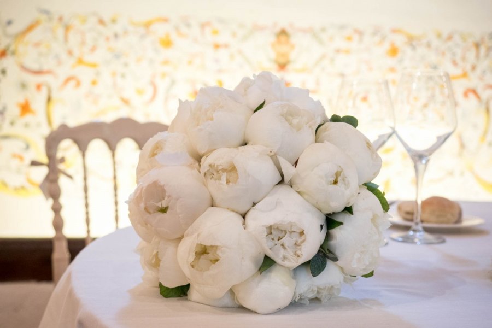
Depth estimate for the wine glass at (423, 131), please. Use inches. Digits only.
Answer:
41.6
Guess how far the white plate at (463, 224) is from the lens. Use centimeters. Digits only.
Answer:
120.2
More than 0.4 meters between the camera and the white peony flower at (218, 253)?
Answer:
Yes
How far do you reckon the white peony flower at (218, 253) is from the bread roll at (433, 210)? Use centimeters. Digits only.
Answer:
55.2
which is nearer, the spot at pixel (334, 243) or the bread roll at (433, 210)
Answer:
spot at pixel (334, 243)
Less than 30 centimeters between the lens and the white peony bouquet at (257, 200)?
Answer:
No
